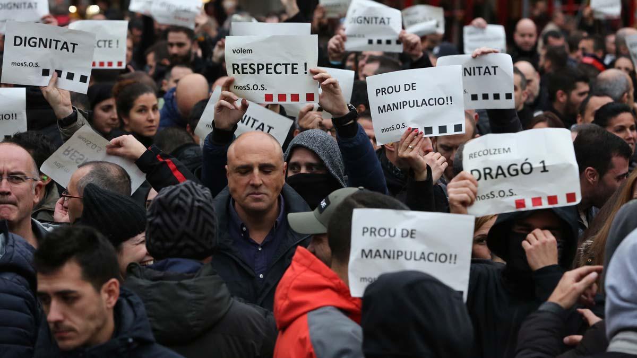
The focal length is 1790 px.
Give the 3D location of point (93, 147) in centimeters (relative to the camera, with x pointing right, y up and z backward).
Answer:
(-133, 19, -1059)

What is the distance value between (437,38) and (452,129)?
17.3 meters

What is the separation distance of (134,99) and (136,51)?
41.2 feet

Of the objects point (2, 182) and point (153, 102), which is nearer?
point (2, 182)

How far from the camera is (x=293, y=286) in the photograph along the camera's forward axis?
6.44 m

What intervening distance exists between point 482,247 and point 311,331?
372 cm

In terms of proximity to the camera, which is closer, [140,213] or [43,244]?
[43,244]

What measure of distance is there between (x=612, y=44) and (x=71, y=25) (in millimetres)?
14278

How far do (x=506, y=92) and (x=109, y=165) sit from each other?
2.96m

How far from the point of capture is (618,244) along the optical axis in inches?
272

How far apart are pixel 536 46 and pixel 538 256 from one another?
23139 mm

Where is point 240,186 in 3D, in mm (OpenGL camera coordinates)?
(-386, -37, -8797)

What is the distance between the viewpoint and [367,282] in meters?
6.34

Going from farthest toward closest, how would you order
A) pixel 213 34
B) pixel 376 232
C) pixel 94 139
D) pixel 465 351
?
pixel 213 34, pixel 94 139, pixel 376 232, pixel 465 351

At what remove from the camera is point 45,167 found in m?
10.7

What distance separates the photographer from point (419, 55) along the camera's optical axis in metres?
15.6

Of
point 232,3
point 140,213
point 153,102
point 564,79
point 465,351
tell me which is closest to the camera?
point 465,351

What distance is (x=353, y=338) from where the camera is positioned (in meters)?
6.09

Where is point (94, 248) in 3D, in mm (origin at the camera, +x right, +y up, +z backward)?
(-769, -238, -6125)

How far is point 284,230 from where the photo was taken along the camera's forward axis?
29.1 feet

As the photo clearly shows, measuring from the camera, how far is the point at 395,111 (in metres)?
9.96

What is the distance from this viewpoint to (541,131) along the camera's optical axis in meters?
7.22

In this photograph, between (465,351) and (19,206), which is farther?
(19,206)
